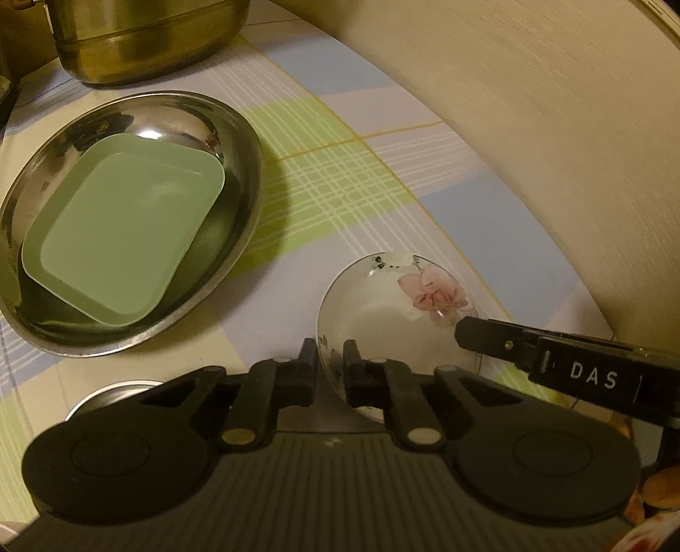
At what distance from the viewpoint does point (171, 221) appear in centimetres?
19.1

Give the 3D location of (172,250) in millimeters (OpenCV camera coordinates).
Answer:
(-101, -11, 181)

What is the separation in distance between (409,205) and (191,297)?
176 millimetres

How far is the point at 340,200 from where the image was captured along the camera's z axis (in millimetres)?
231

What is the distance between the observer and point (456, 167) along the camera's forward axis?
0.28 metres

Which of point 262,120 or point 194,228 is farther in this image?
point 262,120

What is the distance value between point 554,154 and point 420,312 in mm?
215

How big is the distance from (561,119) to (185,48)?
38.2cm

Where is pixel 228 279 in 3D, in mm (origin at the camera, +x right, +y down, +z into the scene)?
(-63, 7, 186)

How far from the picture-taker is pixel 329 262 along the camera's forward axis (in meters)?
0.20

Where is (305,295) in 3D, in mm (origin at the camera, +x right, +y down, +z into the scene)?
(-16, 17, 192)

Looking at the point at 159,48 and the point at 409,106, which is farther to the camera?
the point at 409,106

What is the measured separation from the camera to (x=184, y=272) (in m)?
0.17

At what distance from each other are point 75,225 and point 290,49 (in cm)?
32.3

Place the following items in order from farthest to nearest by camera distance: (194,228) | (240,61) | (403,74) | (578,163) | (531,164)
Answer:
(403,74), (240,61), (531,164), (578,163), (194,228)

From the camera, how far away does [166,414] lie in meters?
0.06

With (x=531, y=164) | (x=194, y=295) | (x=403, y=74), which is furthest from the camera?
(x=403, y=74)

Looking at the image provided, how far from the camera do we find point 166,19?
20.5 cm

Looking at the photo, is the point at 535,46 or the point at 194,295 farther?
the point at 535,46

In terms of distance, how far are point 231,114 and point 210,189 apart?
58 millimetres

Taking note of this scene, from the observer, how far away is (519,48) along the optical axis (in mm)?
204

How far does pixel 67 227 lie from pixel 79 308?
7.2 cm

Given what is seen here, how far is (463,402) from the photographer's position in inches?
2.78
